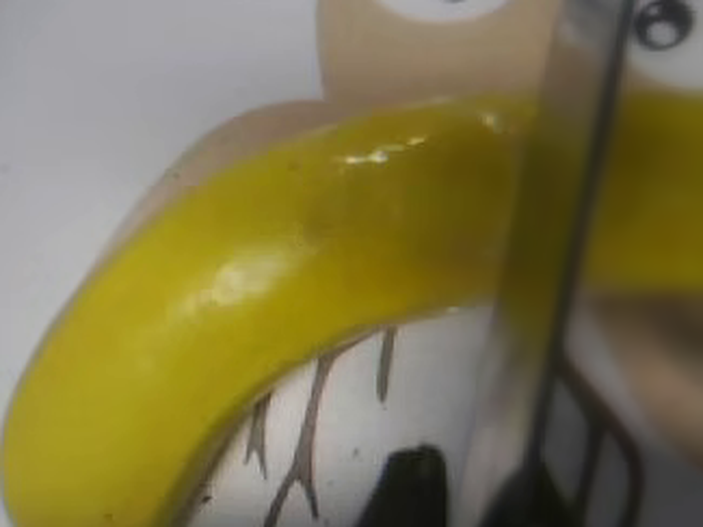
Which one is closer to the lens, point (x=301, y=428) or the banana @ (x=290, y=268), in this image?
The banana @ (x=290, y=268).
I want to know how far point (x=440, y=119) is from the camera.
About 6.6in.
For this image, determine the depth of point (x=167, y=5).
About 7.7in.
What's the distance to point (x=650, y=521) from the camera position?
About 7.1in.
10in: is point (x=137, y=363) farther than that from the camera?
No.
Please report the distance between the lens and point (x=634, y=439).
About 7.1in.
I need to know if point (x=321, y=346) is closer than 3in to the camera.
No.
